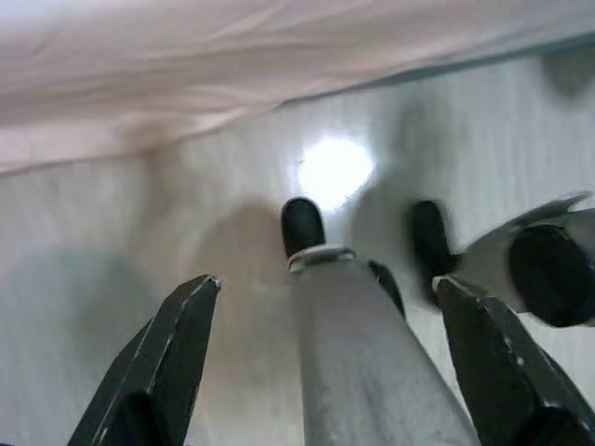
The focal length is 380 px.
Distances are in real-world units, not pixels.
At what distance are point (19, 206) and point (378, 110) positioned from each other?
612mm

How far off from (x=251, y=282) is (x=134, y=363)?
60.3 cm

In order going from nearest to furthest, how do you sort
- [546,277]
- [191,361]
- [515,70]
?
[191,361] → [546,277] → [515,70]

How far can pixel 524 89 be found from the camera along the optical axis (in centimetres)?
60.7

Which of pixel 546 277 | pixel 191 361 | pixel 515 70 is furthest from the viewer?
pixel 515 70

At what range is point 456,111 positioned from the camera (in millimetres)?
612

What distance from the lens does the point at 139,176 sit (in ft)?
2.04

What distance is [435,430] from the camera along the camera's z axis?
13.1 cm

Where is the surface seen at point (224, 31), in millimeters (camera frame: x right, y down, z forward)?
(-49, -124, 243)

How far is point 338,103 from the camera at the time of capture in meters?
0.60

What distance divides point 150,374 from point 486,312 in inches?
2.91

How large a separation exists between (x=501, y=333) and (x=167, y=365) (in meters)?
0.07

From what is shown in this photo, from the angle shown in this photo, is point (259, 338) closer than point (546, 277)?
No

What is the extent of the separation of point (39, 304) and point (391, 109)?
27.46 inches

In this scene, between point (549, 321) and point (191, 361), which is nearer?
point (191, 361)

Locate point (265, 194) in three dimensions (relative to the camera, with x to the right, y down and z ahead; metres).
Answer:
(-0.060, -0.048, 0.636)

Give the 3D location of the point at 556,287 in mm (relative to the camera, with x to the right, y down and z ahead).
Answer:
(193, 49, 284)

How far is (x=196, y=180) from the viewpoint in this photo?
0.63 m

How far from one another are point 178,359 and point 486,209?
0.66 meters

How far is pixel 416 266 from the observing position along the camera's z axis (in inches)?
25.50

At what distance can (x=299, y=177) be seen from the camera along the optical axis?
2.039 ft

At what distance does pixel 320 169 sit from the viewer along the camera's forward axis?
62.2 centimetres

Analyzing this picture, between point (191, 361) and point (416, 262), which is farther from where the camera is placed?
point (416, 262)
